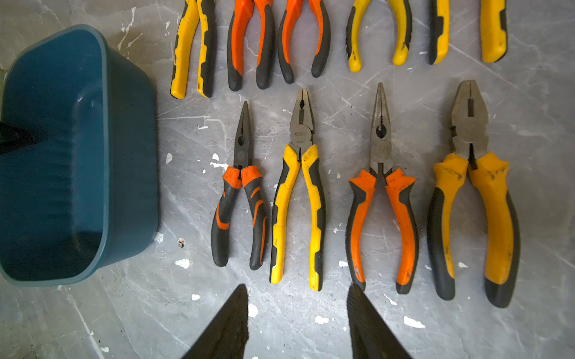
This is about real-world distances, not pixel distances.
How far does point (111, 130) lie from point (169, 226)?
0.11 meters

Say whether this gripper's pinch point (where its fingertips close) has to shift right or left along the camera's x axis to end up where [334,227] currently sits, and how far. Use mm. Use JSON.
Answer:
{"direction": "right", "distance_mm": 39}

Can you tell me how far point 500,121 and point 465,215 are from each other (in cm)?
7.9

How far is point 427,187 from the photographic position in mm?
179

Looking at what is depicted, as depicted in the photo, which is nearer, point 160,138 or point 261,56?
point 261,56

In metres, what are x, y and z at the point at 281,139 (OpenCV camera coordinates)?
(-0.013, -0.041, 0.217)

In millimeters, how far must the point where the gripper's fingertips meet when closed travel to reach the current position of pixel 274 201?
108

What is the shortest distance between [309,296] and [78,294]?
1.023 ft

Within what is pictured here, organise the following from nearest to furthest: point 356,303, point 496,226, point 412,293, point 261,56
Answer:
point 356,303, point 496,226, point 412,293, point 261,56

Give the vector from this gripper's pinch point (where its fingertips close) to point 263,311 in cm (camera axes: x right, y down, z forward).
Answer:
(-3.1, 7.4, 11.1)

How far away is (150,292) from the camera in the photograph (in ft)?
0.79

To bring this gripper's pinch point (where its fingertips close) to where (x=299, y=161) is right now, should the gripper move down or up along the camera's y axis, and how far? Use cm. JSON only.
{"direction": "up", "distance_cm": 6.8}

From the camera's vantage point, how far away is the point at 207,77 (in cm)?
23.2

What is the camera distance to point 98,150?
276mm

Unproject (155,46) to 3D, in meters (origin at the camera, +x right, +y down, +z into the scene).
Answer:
(-0.186, -0.168, 0.271)

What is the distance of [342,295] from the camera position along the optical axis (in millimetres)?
189

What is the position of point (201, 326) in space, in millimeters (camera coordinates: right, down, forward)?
(-102, 150, 221)

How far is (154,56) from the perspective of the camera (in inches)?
10.62

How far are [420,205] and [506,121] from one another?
9.5 cm

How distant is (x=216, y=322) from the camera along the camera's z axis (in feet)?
0.23

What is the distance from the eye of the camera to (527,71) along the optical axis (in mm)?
168

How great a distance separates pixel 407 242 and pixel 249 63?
0.23 meters

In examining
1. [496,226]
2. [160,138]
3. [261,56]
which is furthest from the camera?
[160,138]

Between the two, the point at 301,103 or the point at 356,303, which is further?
the point at 301,103

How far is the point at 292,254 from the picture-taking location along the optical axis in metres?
0.20

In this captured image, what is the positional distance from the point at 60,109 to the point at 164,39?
16.8cm

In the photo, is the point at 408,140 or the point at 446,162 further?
the point at 408,140
